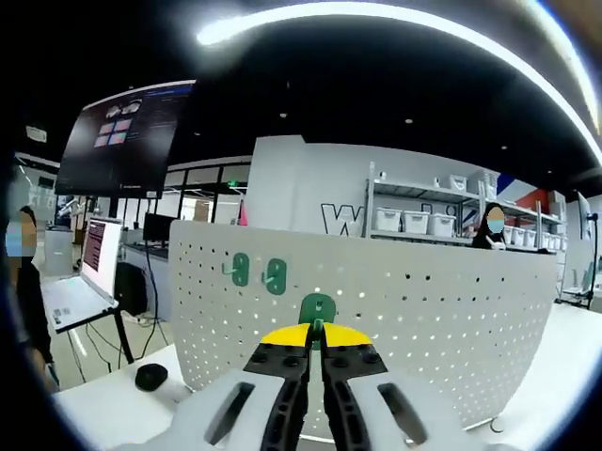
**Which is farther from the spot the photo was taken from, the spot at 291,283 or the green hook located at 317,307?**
spot at 291,283

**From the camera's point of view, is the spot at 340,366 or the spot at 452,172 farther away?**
spot at 452,172

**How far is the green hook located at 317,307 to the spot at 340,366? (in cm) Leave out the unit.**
6.5

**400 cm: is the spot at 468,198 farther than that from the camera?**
no

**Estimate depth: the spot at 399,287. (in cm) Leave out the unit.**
20.4

